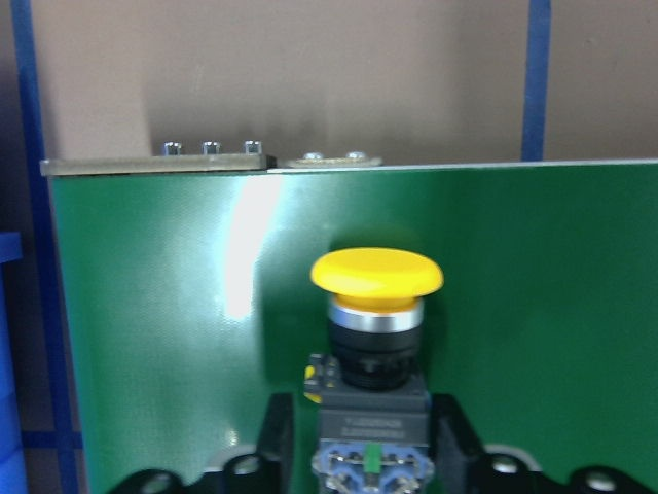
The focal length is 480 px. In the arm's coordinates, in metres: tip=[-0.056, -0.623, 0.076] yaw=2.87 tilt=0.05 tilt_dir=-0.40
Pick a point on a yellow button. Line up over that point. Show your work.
Yellow button: at (377, 308)
Where the gripper would land: (368, 420)
Gap right in the picture ≈ 0.003 m
Gap up in the picture ≈ 0.041 m
Picture right, in the arm's axes = (cos(yaw), sin(yaw)) = (cos(2.87), sin(2.87)) = (-0.963, 0.268)
Picture up, in the arm's axes = (-sin(yaw), cos(yaw)) = (-0.268, -0.963)
Move = gap right × picture right + gap up × picture up = 0.003 × (-0.963, 0.268) + 0.041 × (-0.268, -0.963) = (-0.014, -0.039) m
Target = tip + move = (-0.056, -0.623) + (-0.014, -0.039) = (-0.070, -0.662) m
Distance to move = √((-0.014)² + (-0.039)²) = 0.041 m
Lined up to begin with (within 0.02 m)? 0.041 ≥ 0.02, so no
